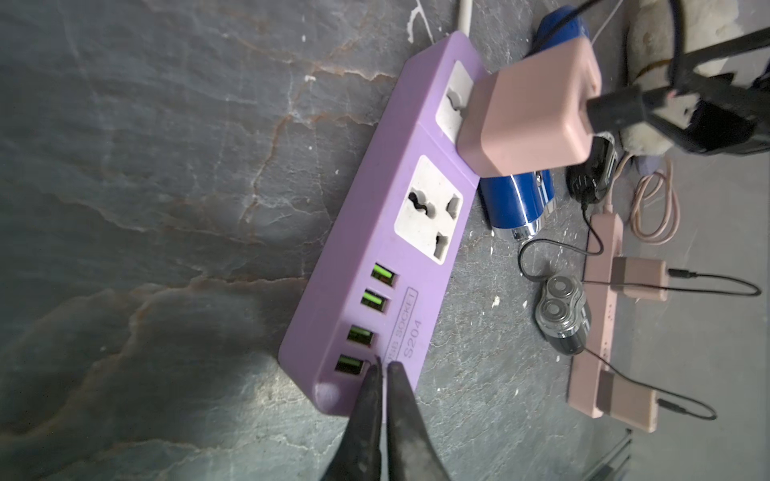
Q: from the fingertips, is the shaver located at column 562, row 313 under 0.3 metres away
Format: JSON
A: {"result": true}
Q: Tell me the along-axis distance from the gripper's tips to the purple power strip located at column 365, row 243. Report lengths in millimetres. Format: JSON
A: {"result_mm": 22}
